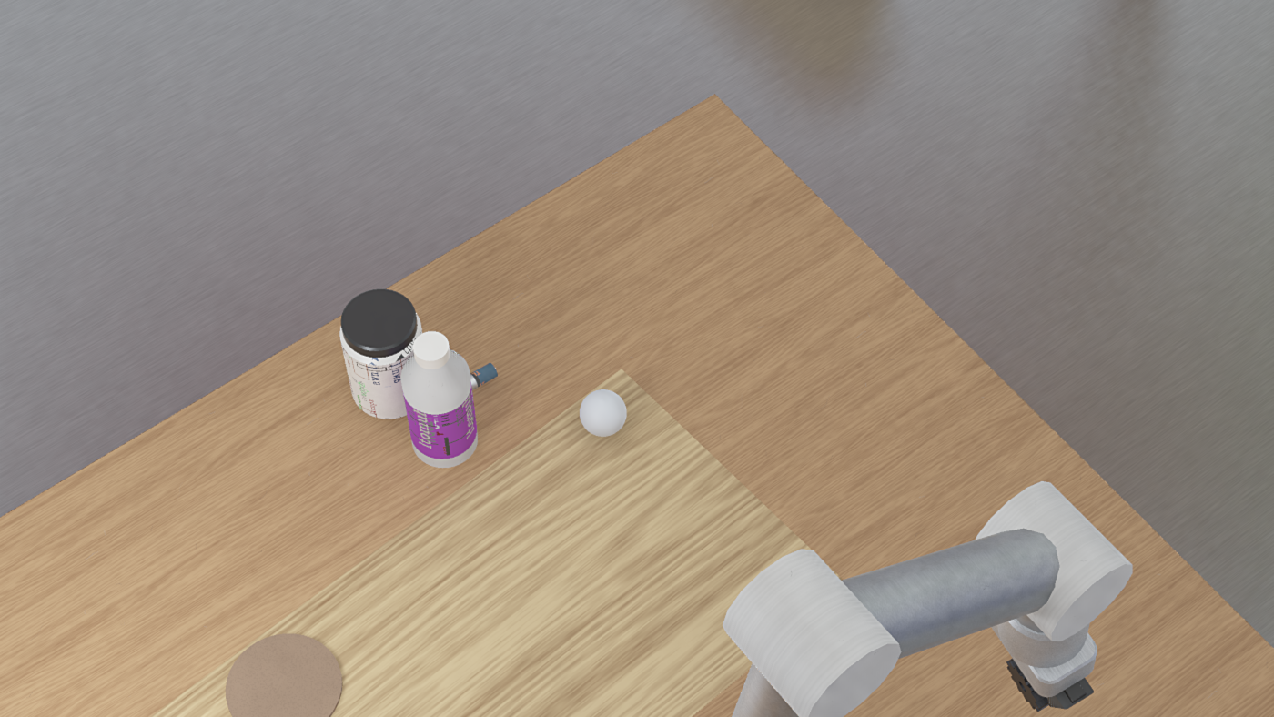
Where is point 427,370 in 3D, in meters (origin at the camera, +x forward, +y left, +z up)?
(1.891, 0.177, -0.010)

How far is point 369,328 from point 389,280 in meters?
1.19

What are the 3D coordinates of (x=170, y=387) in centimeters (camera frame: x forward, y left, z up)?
(302.8, 63.1, -3.9)

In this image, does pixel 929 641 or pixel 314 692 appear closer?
pixel 929 641

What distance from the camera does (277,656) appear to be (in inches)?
74.33

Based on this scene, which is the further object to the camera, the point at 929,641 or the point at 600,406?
the point at 600,406

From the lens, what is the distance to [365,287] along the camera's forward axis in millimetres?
3117

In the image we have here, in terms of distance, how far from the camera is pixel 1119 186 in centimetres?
320.5

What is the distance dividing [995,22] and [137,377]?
1.37 metres

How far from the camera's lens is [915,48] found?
3.35 m

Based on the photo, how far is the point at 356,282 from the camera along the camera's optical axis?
10.242 feet

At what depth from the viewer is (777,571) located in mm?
1305

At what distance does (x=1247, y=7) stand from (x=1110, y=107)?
301mm

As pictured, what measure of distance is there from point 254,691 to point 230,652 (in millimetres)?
45

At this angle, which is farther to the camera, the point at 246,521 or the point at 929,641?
the point at 246,521

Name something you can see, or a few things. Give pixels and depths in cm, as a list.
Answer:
- jar [379,349]: 192.8 cm
- bottle [439,402]: 190.5 cm

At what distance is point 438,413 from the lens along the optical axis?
191.8 cm

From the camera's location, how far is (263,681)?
6.154 ft
